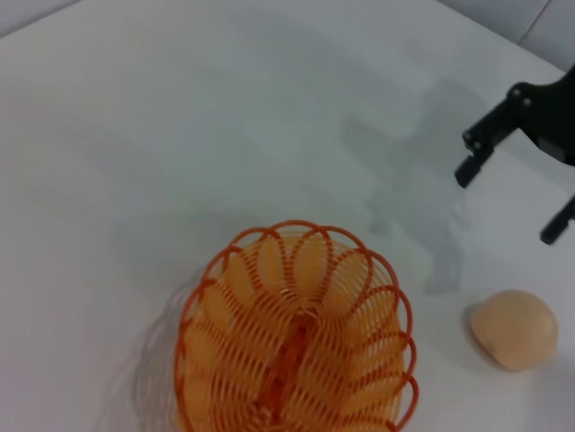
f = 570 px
[request] How do the spot at pixel [277, 412] and the egg yolk pastry at [515, 329] compare, which is closer to the camera?
[reply] the spot at pixel [277, 412]
[request] please estimate depth for the tabletop at [173, 101]
Round it.
[reply] about 48 cm
[request] Where along the depth axis is the yellow basket at [294, 345], counting from the camera? Round it.
[reply] about 35 cm
[request] Which object has the greater depth, the spot at pixel [0, 313] or the spot at pixel [280, 142]?
[reply] the spot at pixel [280, 142]
[request] How much distance lies between the tabletop at [173, 101] and the egg yolk pastry at [515, 329], point to point? Round it.
[reply] about 32 cm
[request] The spot at pixel [337, 74] and the spot at pixel [531, 16]: which of them is farther from the lens?
[reply] the spot at pixel [531, 16]
[request] Estimate how far from the lens the spot at pixel [393, 73] is. Round it.
[reply] about 64 cm
[request] The spot at pixel [75, 414]: more than 40 cm from the lens or not?
[reply] no
